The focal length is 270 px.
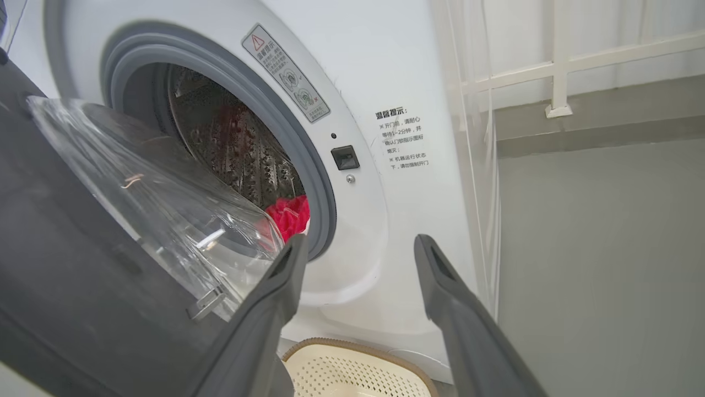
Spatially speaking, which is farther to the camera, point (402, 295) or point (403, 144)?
point (402, 295)

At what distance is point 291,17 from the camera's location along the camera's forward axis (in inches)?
6.77

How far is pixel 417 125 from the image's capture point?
0.618 feet

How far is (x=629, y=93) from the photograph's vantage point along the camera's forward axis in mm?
899

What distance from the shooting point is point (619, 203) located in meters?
0.672

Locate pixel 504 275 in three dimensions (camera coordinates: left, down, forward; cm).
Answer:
(-36.6, 13.4, 63.8)

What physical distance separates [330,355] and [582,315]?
1.640 ft

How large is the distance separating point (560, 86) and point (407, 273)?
1042 mm

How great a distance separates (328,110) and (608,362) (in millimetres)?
608

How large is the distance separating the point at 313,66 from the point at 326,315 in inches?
15.57

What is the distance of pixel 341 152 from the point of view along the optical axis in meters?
0.252

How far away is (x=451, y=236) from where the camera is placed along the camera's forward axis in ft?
0.797

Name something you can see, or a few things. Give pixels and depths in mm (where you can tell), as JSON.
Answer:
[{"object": "steel drum", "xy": [232, 144], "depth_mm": 696}, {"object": "grey-blue rubber ring", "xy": [312, 166]}, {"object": "white washing machine", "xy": [397, 210], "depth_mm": 246}]

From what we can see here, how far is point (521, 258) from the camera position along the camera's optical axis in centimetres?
65.7

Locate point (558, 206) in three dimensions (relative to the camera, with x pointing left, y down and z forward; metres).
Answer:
(-0.582, -0.037, 0.740)

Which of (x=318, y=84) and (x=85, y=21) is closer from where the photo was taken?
(x=318, y=84)

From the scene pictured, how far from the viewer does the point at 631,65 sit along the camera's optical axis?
88.8 centimetres
